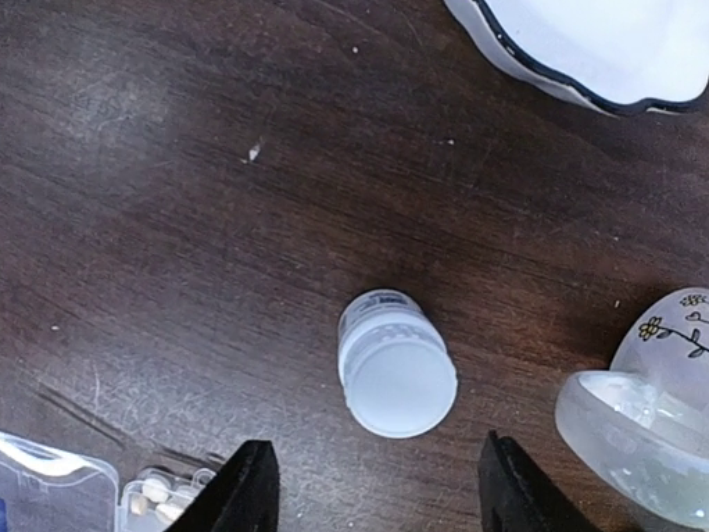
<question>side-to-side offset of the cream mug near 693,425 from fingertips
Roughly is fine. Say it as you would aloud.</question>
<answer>Right: ten centimetres.</answer>
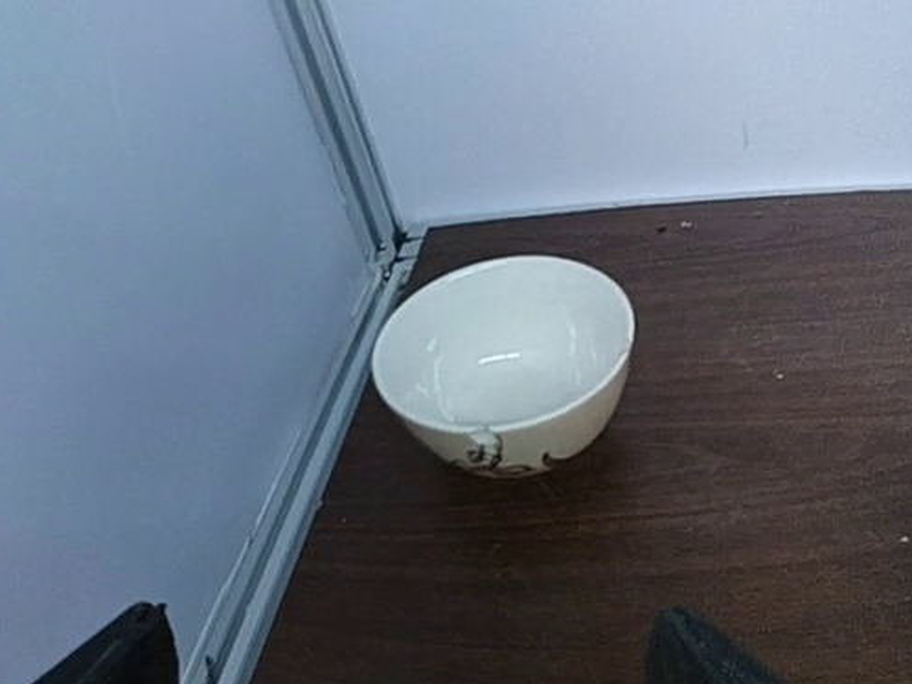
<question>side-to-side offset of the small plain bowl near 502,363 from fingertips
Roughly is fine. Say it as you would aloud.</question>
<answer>Right: four centimetres.</answer>
